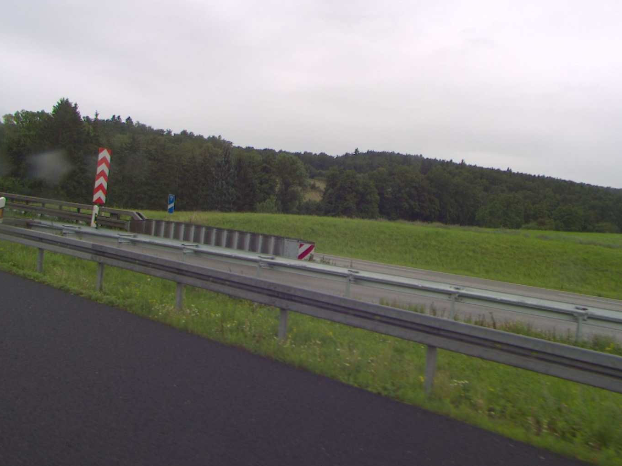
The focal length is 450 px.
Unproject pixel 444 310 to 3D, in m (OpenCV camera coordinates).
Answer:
(3.01, 1.67, 10.13)

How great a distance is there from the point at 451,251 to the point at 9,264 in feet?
86.5

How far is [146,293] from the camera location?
7.55 metres

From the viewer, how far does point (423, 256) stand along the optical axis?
98.6ft

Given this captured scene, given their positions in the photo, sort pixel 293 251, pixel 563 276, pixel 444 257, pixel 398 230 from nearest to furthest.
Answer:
pixel 293 251
pixel 563 276
pixel 444 257
pixel 398 230

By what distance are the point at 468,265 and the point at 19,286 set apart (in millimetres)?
25428

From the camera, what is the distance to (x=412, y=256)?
30.2 m

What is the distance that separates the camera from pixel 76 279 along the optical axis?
8.59 metres

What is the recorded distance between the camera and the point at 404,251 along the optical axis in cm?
3122

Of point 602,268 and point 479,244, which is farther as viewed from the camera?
point 479,244

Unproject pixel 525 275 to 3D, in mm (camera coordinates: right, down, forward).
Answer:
(12738, 2439, 26629)

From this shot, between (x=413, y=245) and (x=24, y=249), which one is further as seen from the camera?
(x=413, y=245)

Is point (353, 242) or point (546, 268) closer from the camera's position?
point (546, 268)

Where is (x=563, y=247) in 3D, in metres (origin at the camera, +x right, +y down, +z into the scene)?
(17.07, 0.94, 30.15)

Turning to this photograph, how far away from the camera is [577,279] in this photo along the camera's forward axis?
84.7ft

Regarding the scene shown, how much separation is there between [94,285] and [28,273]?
1.34 metres

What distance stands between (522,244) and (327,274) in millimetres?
25778

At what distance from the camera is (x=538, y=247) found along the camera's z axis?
30.1 m

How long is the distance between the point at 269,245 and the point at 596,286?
19.6m

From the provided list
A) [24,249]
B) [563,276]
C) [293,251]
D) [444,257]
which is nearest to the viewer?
[24,249]

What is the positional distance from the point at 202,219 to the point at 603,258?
100 feet

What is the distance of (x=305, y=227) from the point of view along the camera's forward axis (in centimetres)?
3635

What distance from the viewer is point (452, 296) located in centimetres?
837
